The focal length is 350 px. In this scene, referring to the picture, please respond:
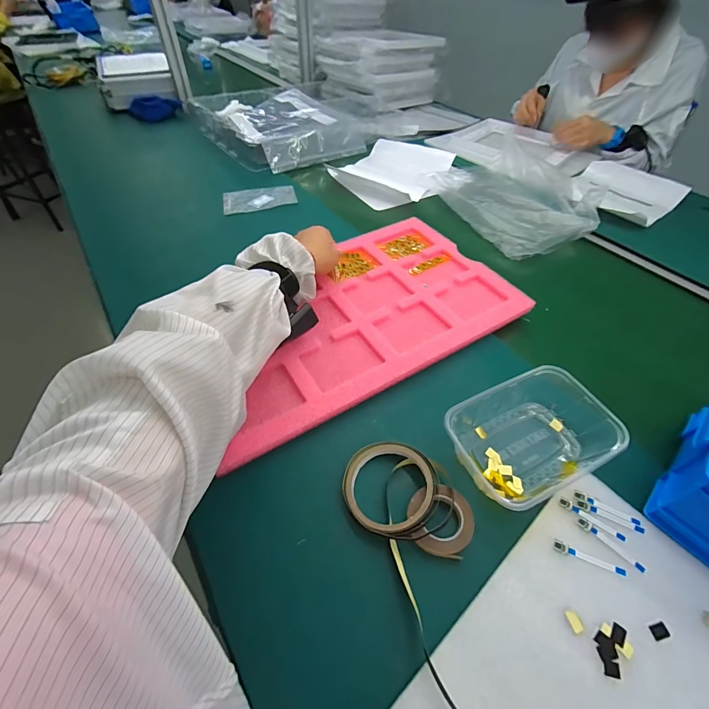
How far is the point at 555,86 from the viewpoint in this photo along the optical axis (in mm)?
1099

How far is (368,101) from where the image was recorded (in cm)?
111.9

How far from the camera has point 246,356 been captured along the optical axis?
0.331m

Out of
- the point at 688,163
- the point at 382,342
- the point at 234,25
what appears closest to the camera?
the point at 382,342

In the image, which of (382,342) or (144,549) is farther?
(382,342)

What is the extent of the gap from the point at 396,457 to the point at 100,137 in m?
1.292

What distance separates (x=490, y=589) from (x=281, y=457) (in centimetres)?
23.1

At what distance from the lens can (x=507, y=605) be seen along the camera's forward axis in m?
0.292

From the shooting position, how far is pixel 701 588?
29.8 cm

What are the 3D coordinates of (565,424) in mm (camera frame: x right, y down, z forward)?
(250, 83, 410)

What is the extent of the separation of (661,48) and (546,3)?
1.795ft

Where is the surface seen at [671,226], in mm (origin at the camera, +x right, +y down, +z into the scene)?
(688, -277, 751)

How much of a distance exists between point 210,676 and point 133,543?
10.0 centimetres

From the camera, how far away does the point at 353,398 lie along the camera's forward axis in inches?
16.26

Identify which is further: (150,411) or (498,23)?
(498,23)

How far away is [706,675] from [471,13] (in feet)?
6.010

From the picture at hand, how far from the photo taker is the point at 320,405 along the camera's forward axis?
1.326ft

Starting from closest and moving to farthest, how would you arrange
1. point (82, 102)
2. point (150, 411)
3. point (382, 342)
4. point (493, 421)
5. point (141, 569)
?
point (141, 569) < point (150, 411) < point (493, 421) < point (382, 342) < point (82, 102)

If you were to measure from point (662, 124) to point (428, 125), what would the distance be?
2.082ft

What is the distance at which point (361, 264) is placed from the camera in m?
0.585

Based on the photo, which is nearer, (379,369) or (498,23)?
(379,369)

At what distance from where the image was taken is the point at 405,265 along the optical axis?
584 millimetres

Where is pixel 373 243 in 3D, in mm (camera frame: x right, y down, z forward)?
(34, -199, 620)
